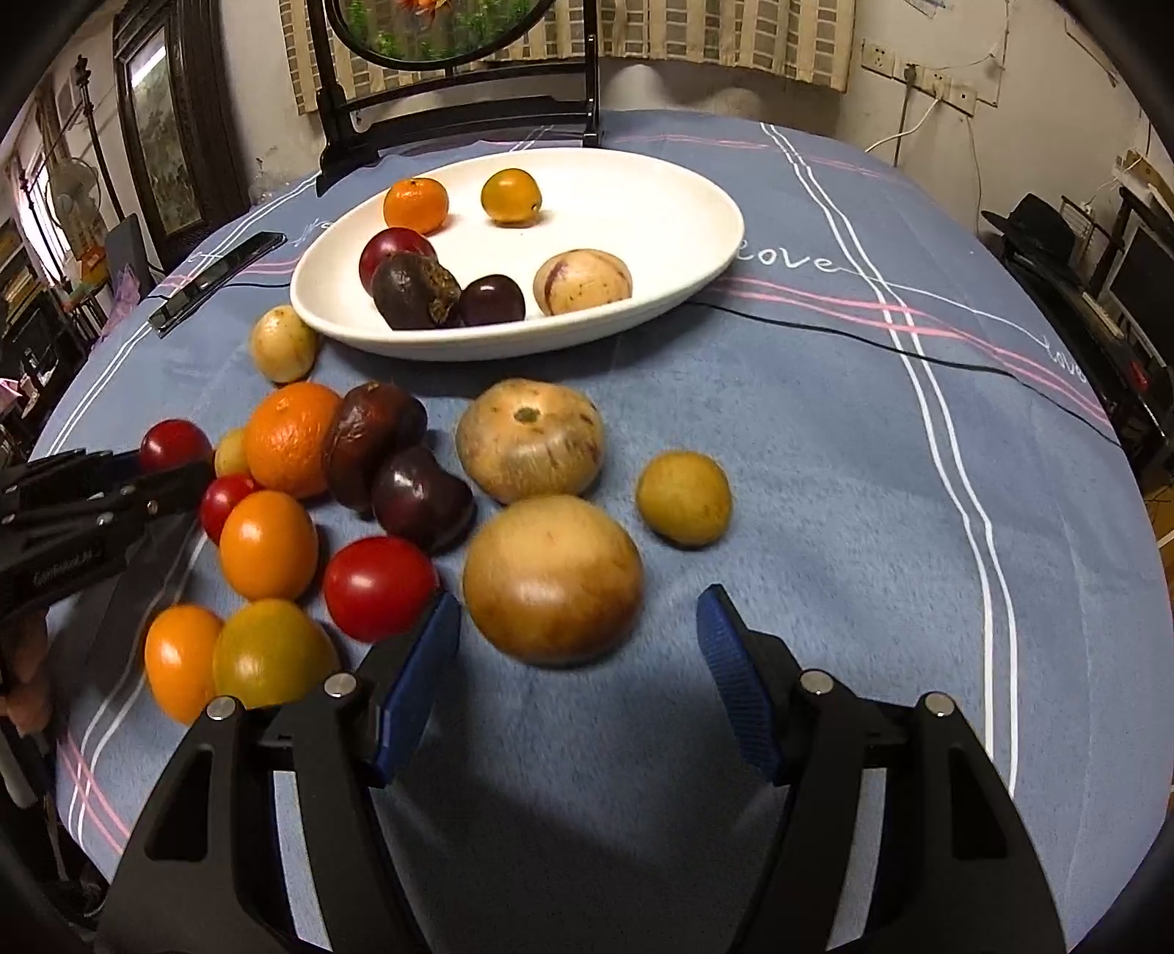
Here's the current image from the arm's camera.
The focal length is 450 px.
1. Would the left arm have the shorter reach to the dark rough-skinned fruit located at (376, 422), if arms stood at the photo's left and right edges?
Yes.
2. Cropping slivers off the image's lower edge, which object is lost sooner, the dark rough-skinned fruit located at (376, 422) or the large tan round fruit located at (552, 584)?
The large tan round fruit.
